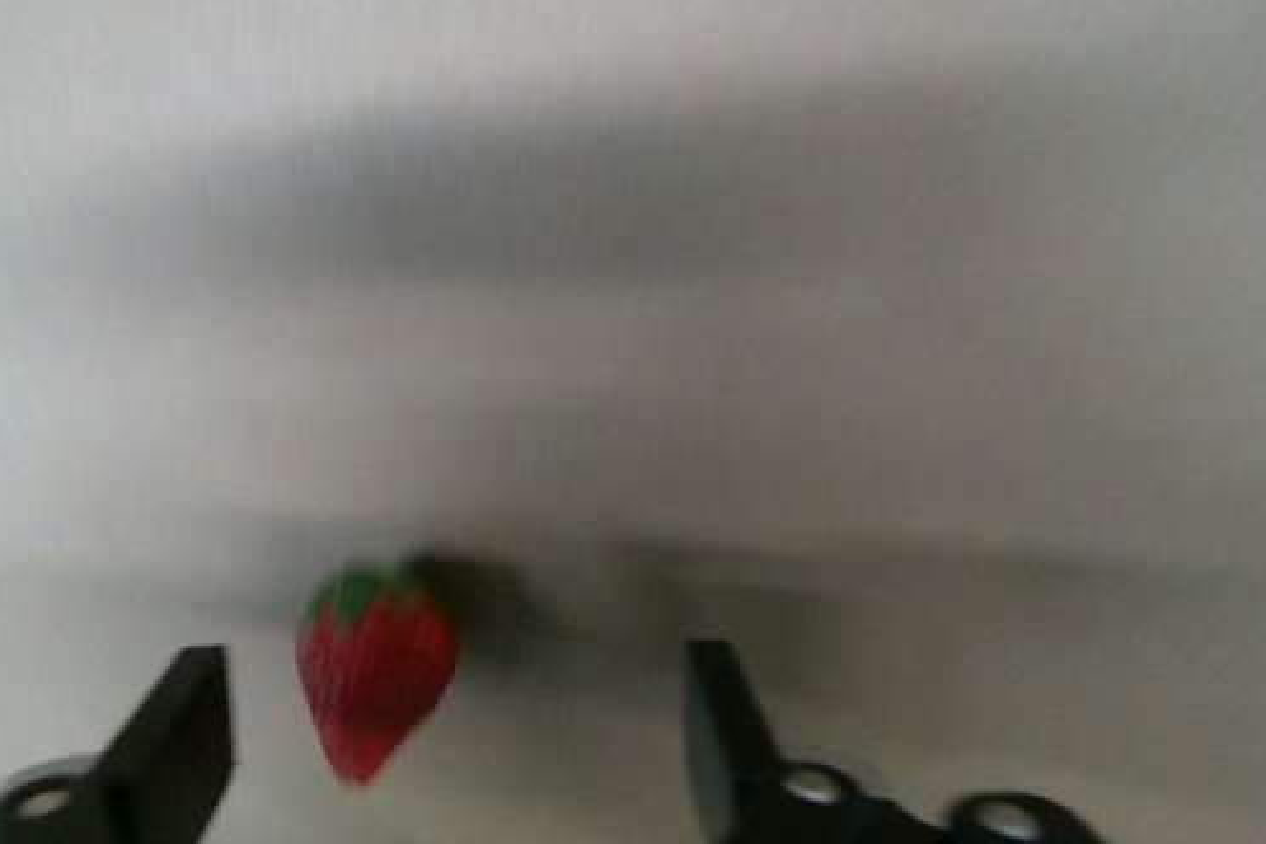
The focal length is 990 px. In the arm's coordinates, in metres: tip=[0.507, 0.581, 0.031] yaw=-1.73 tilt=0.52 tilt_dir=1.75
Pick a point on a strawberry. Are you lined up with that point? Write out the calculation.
Strawberry: at (377, 646)
Going straight down, the gripper lands at: (545, 586)
Offset right in the picture ≈ -0.024 m
Offset up in the picture ≈ -0.007 m
Picture right, in the arm's axes = (cos(yaw), sin(yaw)) = (cos(-1.73), sin(-1.73)) = (-0.159, -0.987)
Picture up, in the arm's axes = (-sin(yaw), cos(yaw)) = (0.987, -0.159)
Move = offset right × picture right + offset up × picture up = -0.024 × (-0.159, -0.987) + (-0.007) × (0.987, -0.159) = (-0.003, 0.025) m
New position = tip + move = (0.507, 0.581) + (-0.003, 0.025) = (0.504, 0.606) m
Distance to move = √((-0.003)² + 0.025²) = 0.025 m
Lined up (within 0.02 m)? 0.025 ≥ 0.02, so no
